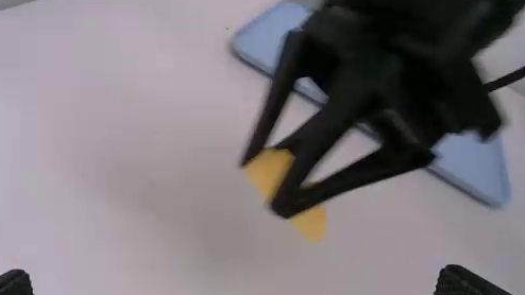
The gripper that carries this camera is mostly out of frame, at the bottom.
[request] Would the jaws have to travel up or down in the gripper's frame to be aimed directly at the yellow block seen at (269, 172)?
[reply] down
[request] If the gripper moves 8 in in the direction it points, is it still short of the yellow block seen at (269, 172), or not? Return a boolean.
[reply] false
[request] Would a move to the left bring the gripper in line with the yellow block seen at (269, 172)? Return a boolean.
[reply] false
